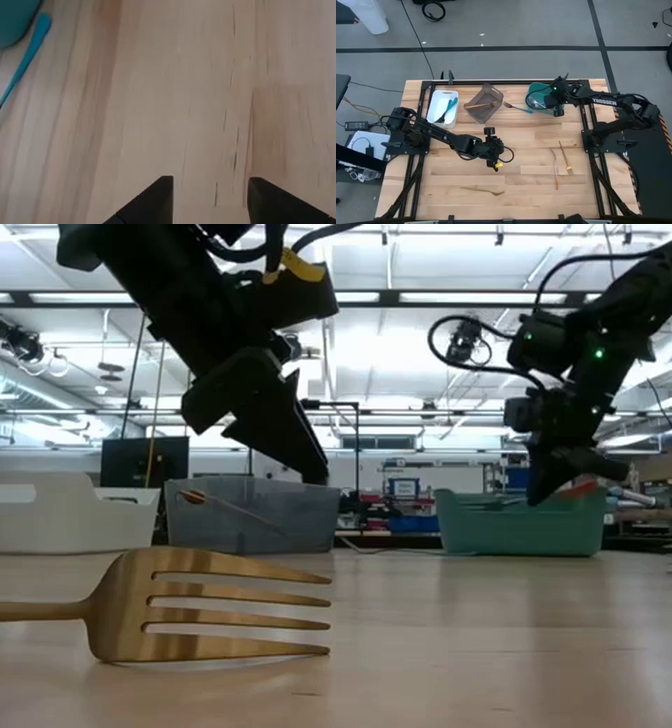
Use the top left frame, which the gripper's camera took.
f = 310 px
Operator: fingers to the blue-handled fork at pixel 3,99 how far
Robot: 10.1 in
